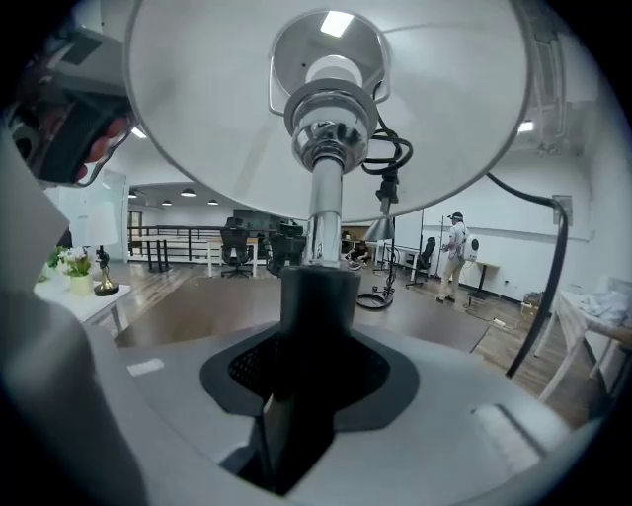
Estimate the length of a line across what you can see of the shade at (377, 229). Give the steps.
Real size ≈ 11.3 cm
Opposite edges: (366, 231), (394, 227)
Apparent size = √((394 - 366)² + (231 - 227)²) = 28 px
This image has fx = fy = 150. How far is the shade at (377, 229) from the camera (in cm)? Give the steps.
Depth = focal length · real size / apparent size = 150 · 11.3 / 28 = 60.5 cm
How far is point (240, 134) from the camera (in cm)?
11.2
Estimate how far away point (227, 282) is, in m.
0.70
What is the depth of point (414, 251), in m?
2.87
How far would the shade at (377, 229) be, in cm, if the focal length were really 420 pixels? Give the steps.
Depth = focal length · real size / apparent size = 420 · 11.3 / 28 = 169.5 cm
